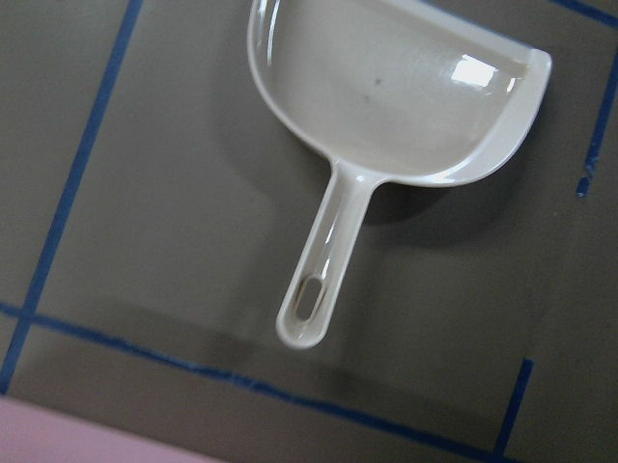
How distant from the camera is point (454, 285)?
37.3 cm

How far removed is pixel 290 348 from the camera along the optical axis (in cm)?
36.0

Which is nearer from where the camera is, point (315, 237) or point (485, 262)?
point (315, 237)

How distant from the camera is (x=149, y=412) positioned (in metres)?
0.349

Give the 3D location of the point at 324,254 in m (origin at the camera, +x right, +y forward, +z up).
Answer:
(0.011, 0.334, -0.015)

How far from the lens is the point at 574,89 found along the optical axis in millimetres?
383

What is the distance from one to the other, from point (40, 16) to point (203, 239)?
0.691 ft

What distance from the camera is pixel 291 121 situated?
0.357m

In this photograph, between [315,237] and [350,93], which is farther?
[350,93]

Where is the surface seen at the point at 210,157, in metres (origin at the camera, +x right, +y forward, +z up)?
(-0.078, 0.354, 0.060)

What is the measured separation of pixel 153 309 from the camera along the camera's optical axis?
0.350m

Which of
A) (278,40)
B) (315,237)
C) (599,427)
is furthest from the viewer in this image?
(599,427)

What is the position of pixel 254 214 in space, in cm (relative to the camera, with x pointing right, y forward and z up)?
(-4.4, 35.7, 1.6)

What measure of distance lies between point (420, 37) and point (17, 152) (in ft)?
1.083

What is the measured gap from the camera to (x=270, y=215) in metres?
0.359

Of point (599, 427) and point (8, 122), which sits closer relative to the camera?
point (8, 122)

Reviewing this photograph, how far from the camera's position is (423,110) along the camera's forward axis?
1.214 ft

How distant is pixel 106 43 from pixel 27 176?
4.65 inches

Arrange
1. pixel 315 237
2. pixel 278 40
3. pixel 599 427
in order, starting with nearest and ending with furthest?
pixel 315 237 → pixel 278 40 → pixel 599 427

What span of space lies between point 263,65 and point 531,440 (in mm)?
384

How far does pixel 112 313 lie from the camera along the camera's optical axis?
347mm

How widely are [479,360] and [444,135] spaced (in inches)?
7.47

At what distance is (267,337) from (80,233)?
165 millimetres
